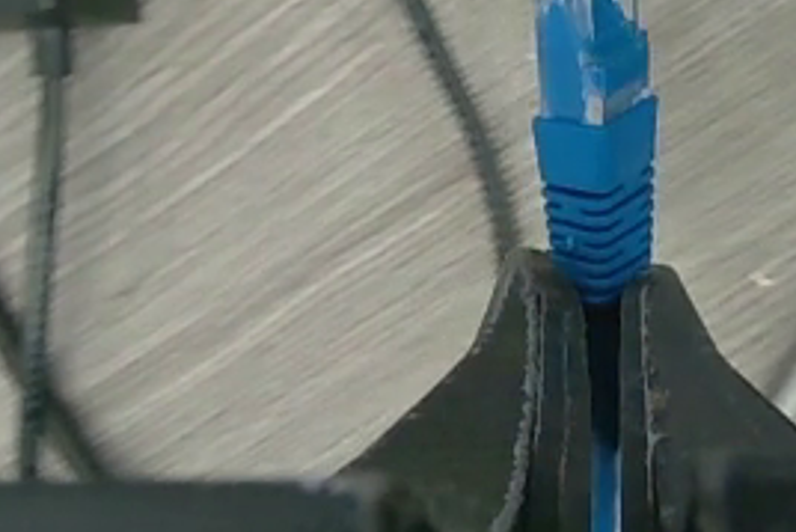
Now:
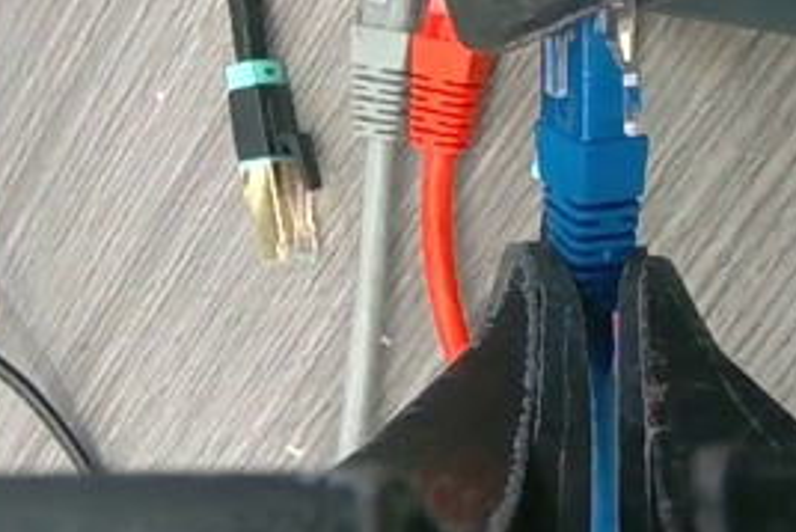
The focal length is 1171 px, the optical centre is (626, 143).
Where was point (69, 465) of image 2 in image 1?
[473, 217]
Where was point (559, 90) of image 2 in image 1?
moved
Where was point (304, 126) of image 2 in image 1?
out of view
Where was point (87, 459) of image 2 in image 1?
[504, 218]
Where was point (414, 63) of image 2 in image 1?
out of view
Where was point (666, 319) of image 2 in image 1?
on the gripper
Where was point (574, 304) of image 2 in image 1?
on the gripper
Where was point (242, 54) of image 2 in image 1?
out of view
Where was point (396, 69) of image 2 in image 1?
out of view
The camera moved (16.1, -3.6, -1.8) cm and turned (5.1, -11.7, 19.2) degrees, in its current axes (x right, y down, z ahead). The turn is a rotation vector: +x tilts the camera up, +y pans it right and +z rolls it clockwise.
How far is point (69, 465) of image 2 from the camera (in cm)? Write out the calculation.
Same point in image 1: (473, 217)
Lens distortion: small
With the camera's turn undone = (473, 217) rotated by (-5.1, 11.7, -19.2) degrees = (759, 327)
Shift in x = 759 − 69 = 690 px
Pixels from centre = 759 − 626 = 133 px
Depth = (focal length × move right − pixels from centre × move ahead) / shift = (1171 × 16.1 − 133 × (-1.8)) / 690 = (18853.1 − (-239.4)) / 690 = 19092.5 / 690 = 27.7 cm
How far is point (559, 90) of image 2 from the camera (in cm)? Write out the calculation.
Same point in image 1: it moved, so can't triangulate
Depth by eye ≈ 13.5 cm
